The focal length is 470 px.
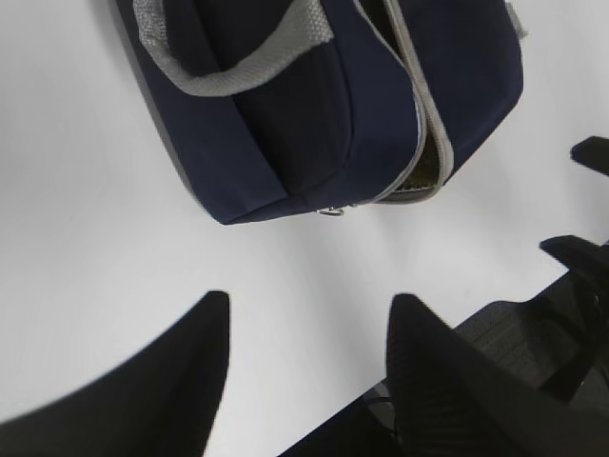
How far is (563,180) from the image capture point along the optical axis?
52.5cm

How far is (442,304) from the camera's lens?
45.5cm

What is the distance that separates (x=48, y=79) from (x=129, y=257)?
14.2 centimetres

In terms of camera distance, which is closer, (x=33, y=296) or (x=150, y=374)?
(x=150, y=374)

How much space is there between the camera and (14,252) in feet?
1.067

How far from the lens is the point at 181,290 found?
36.6 centimetres

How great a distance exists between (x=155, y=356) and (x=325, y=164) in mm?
143

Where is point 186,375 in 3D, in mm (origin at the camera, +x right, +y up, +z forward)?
(-20, -28, 81)

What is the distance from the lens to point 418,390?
96mm

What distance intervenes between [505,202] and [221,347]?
0.447m

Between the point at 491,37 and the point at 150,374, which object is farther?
the point at 491,37

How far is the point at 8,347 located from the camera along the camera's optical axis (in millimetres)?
319

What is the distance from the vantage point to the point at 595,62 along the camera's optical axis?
572 mm

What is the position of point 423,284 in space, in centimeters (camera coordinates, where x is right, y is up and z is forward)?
(11.5, -6.9, 45.1)

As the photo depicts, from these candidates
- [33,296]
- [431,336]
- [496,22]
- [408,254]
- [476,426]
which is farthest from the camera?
[408,254]

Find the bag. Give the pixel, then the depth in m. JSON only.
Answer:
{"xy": [286, 125], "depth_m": 0.224}

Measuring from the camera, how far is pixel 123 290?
1.148ft

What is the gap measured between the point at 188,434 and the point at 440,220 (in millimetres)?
414
